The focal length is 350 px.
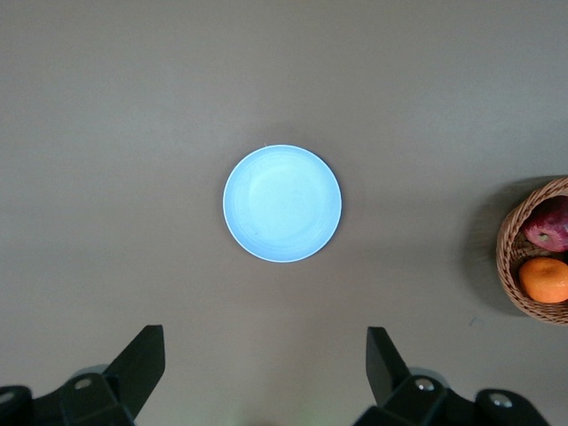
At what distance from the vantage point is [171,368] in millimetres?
666

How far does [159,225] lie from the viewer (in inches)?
24.40

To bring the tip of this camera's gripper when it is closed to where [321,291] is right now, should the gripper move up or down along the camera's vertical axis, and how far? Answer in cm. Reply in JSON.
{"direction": "down", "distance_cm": 7.4}

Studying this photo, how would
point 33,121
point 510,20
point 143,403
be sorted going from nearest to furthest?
point 143,403, point 510,20, point 33,121

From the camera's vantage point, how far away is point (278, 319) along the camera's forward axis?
2.097 feet

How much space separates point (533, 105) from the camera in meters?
0.558

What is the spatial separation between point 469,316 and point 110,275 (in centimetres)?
66.6

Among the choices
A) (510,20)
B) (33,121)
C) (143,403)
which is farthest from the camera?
(33,121)

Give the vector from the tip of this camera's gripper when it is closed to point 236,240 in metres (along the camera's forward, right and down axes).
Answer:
(0.455, -0.080, -0.019)

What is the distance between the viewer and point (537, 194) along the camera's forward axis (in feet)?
1.700

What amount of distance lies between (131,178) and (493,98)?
62.9 cm

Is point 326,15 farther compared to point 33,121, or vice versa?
point 33,121

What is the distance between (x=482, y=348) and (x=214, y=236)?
0.534 meters

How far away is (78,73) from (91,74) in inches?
0.92

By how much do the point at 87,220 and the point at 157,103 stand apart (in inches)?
9.84

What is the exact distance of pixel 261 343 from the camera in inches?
25.53

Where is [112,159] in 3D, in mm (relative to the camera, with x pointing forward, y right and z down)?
(604, -308, -102)

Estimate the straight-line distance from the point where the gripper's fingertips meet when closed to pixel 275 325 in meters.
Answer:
0.497

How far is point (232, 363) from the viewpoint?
0.658 m

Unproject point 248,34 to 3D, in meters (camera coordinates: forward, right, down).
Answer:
(0.560, -0.064, -0.299)

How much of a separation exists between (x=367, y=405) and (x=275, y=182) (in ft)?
1.518

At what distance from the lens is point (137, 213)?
61.8 centimetres

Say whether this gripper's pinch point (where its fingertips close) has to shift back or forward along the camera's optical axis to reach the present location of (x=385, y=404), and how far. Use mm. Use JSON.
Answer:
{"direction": "back", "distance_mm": 73}

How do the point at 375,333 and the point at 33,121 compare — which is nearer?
the point at 375,333

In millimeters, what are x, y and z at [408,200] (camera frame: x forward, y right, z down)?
(592, 210, -29)

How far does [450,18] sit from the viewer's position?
0.543m
